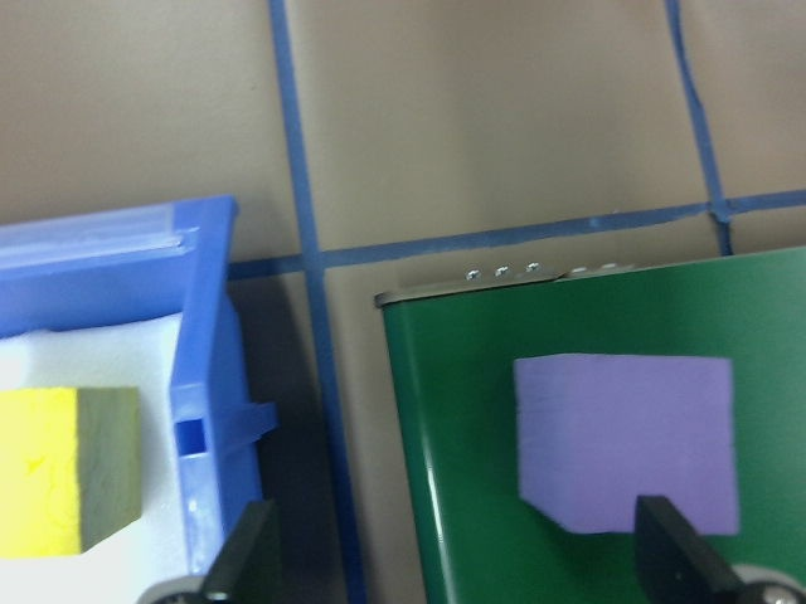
Suppose the picture is reflected across a vertical line. Would the purple block at (617, 428) then sit to the left or right of the yellow block at (68, 439)? Answer in JSON.
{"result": "left"}
Suppose wrapping paper unrolled sideways across the frame reached the purple block at (617, 428) first and the yellow block at (68, 439) second. Which edge, left or right, did it start at? Answer in JSON.
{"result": "right"}
